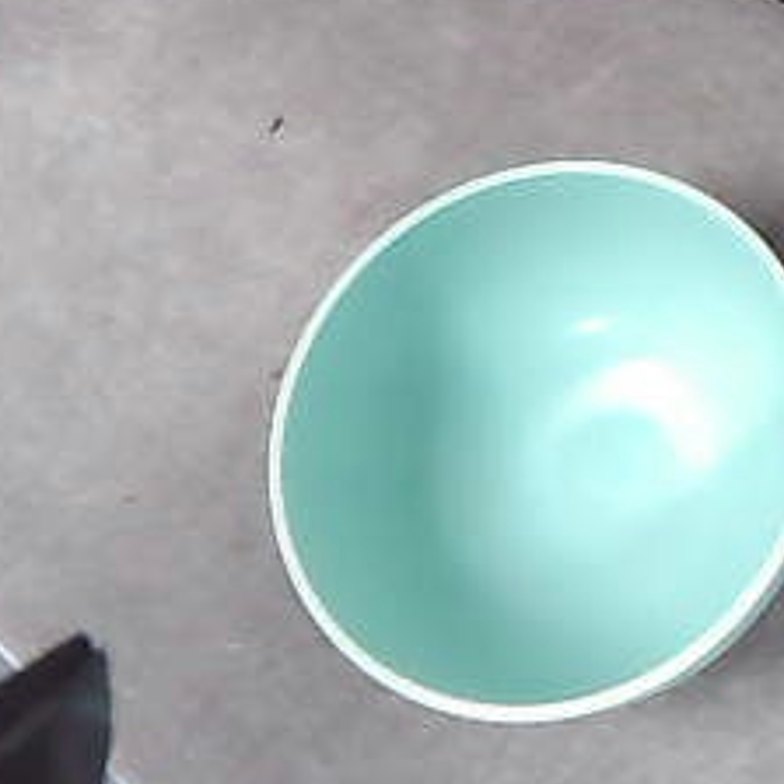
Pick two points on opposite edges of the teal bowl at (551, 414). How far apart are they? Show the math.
Physical size ≈ 12.2 cm
Edges: (546, 166), (546, 719)
Apparent size = 719 − 166 = 553 px
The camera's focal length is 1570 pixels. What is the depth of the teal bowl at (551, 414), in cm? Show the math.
Depth = focal length × physical size / apparent size = 1570 × 12.2 / 553 = 34.6 cm
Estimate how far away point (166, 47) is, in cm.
47.2
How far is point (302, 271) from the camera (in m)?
0.425
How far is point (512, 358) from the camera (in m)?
0.385
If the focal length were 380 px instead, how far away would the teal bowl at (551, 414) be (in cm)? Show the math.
Depth = focal length × physical size / apparent size = 380 × 12.2 / 553 = 8.4 cm
